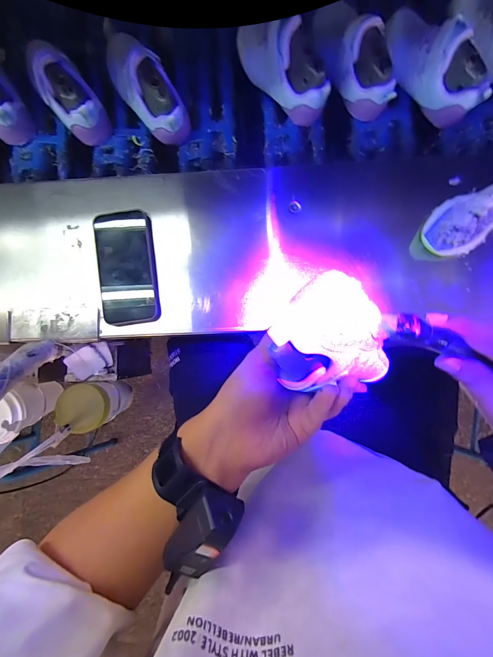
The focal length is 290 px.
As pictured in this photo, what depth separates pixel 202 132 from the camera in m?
0.481

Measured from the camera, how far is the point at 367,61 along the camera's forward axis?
1.325 ft

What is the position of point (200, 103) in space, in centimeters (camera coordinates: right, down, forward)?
(-7.6, -37.8, 48.9)

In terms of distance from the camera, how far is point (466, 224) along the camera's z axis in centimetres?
37.8

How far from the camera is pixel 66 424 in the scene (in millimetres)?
447

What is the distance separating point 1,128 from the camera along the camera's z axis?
462 mm

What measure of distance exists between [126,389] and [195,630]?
1.415ft

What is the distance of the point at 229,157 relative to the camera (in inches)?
18.83

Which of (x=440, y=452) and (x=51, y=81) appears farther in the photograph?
(x=440, y=452)

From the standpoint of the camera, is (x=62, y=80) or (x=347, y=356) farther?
(x=62, y=80)

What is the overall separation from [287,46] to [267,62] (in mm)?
42

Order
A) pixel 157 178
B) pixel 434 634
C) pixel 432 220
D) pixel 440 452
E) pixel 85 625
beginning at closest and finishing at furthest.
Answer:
pixel 434 634 → pixel 85 625 → pixel 432 220 → pixel 157 178 → pixel 440 452

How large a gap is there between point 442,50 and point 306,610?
25.39 inches

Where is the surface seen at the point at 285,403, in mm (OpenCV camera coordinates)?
(36, 69, 267)

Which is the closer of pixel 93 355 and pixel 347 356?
pixel 347 356

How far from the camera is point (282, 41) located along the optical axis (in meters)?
0.399

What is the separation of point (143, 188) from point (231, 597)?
49.7cm

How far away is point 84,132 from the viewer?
0.469 m

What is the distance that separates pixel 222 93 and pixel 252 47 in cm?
7.4

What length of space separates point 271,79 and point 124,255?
0.343 m

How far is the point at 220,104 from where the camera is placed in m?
0.485

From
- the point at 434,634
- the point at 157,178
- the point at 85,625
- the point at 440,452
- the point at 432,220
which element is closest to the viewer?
the point at 434,634

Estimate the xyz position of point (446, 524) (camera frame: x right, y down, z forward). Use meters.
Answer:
(0.174, 0.170, 0.254)
